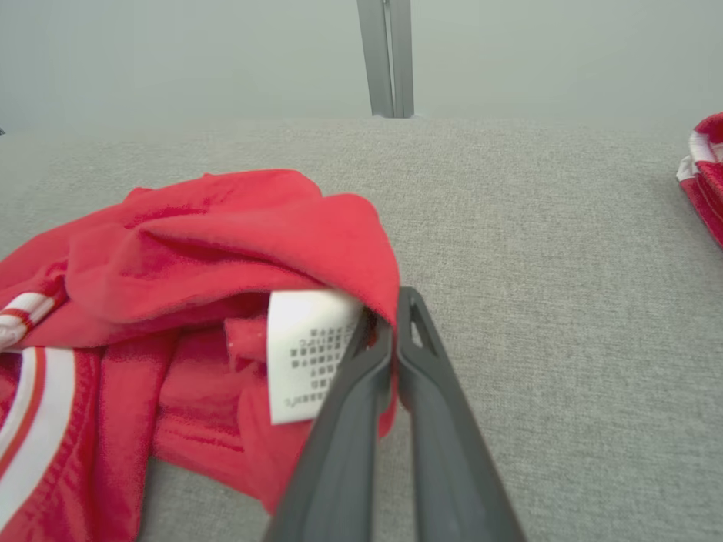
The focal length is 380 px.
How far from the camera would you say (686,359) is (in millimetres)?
151

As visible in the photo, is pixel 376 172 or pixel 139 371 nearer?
pixel 139 371

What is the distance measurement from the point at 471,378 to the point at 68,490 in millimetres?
149

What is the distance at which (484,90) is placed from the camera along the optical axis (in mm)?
580

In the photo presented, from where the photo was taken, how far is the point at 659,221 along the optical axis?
21.0 cm

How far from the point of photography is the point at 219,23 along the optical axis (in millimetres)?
622

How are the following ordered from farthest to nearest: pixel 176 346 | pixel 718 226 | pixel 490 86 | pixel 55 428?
pixel 490 86 → pixel 718 226 → pixel 176 346 → pixel 55 428

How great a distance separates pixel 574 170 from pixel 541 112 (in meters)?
0.392

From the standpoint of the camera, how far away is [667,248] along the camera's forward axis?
0.638 ft

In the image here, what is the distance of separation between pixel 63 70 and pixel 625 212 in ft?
3.332

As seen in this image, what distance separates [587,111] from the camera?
0.557 m

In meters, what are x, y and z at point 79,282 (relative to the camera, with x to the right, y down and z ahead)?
(-0.107, 0.005, 0.147)

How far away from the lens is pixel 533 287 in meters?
0.186

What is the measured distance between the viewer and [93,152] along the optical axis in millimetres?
375

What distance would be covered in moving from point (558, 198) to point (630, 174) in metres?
0.061

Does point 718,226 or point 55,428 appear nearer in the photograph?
point 55,428

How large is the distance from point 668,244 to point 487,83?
466mm

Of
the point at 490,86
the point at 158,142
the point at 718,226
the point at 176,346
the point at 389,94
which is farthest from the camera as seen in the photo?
the point at 389,94

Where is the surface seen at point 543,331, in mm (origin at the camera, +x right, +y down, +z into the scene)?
(82, 28, 169)

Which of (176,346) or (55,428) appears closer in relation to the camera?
(55,428)

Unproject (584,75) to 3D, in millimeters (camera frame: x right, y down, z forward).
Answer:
(321, -281, 524)

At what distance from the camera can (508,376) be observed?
0.157 metres
